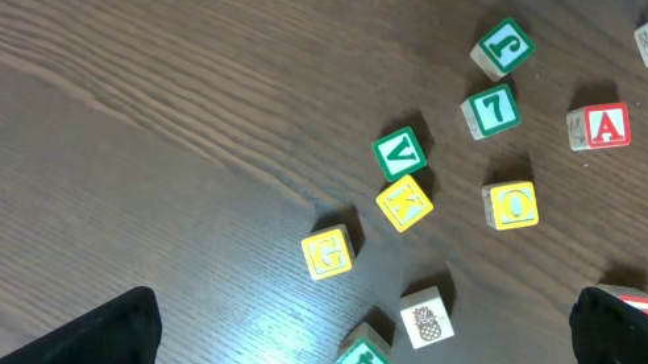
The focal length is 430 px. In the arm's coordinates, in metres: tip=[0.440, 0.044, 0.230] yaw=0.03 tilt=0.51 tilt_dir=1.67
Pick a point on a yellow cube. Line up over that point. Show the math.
Yellow cube: pixel (406, 206)
Going straight down, the gripper lands at: (372, 220)
Gap right in the picture: about 0.024 m
Gap up in the picture: about 0.013 m
Picture right, in the arm's axes = (cos(yaw), sin(yaw)) = (cos(0.03), sin(0.03)) = (1.000, 0.030)
Picture up, in the arm's axes = (-sin(yaw), cos(yaw)) = (-0.030, 1.000)
Move = gap right * picture right + gap up * picture up = 0.024 * (1.000, 0.030) + 0.013 * (-0.030, 1.000) = (0.024, 0.014) m
Goal = tip + move = (0.440, 0.044) + (0.024, 0.014) = (0.464, 0.058) m
Distance to move = sqrt(0.024^2 + 0.014^2) = 0.028 m
Already lined up (within 0.02 m)? 0.028 >= 0.02, so no
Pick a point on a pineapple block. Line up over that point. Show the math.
Pineapple block: pixel (424, 313)
Going straight down, the gripper lands at: (372, 220)
Gap right in the picture: about 0.037 m
Gap up in the picture: about -0.061 m
Picture right, in the arm's axes = (cos(yaw), sin(yaw)) = (cos(0.03), sin(0.03)) = (1.000, 0.030)
Picture up, in the arm's axes = (-sin(yaw), cos(yaw)) = (-0.030, 1.000)
Move = gap right * picture right + gap up * picture up = 0.037 * (1.000, 0.030) + (-0.061) * (-0.030, 1.000) = (0.039, -0.060) m
Goal = tip + move = (0.440, 0.044) + (0.039, -0.060) = (0.479, -0.016) m
Distance to move = sqrt(0.039^2 + (-0.060)^2) = 0.072 m
Already lined up (within 0.02 m)? 0.072 >= 0.02, so no
